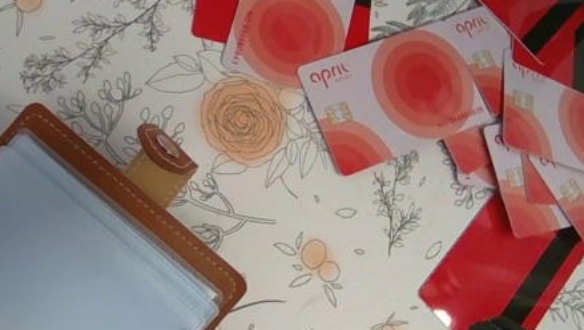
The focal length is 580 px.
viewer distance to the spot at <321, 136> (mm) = 265
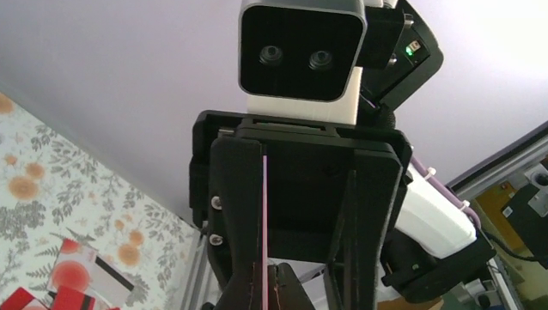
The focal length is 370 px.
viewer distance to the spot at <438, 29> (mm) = 618
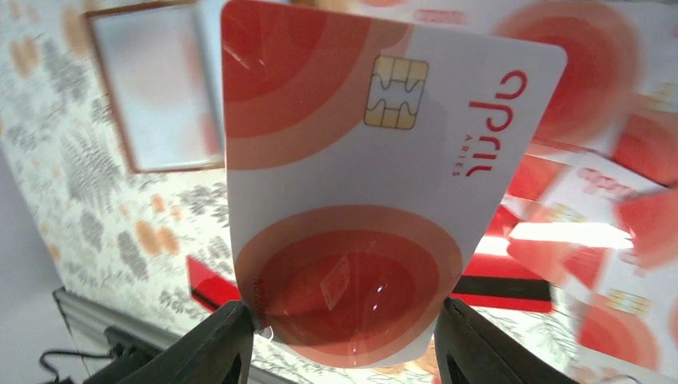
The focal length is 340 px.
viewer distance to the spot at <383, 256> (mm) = 76
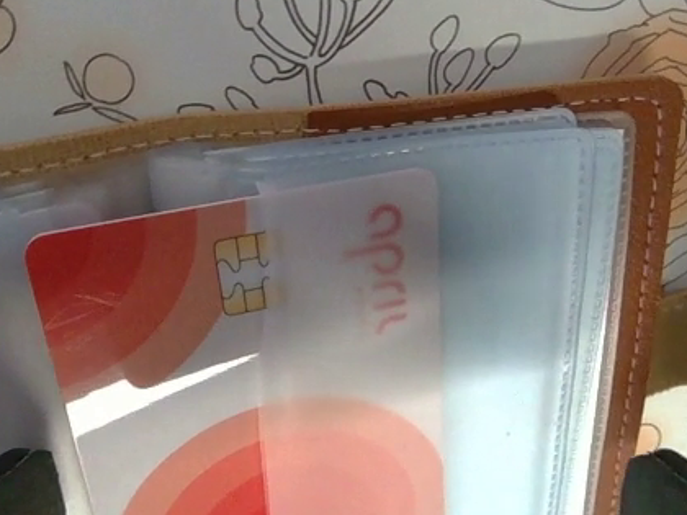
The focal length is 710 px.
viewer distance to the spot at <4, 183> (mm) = 89
